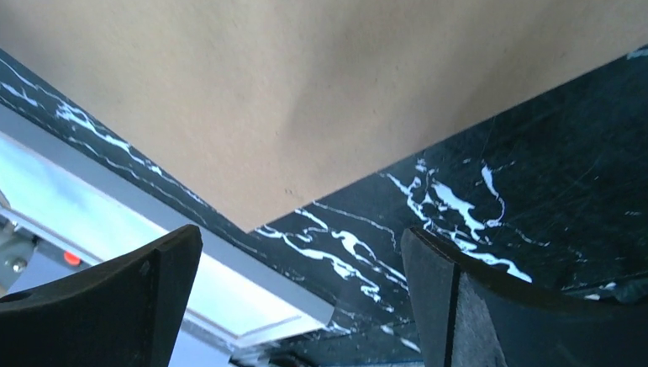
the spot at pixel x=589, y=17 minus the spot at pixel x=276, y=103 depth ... -70mm
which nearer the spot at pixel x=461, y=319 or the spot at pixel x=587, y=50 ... The spot at pixel x=461, y=319
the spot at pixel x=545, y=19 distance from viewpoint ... 110mm
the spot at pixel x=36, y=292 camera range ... 78mm
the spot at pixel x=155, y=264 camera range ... 106mm
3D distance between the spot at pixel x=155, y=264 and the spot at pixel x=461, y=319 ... 86mm
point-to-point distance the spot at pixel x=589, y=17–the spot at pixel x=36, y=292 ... 159mm
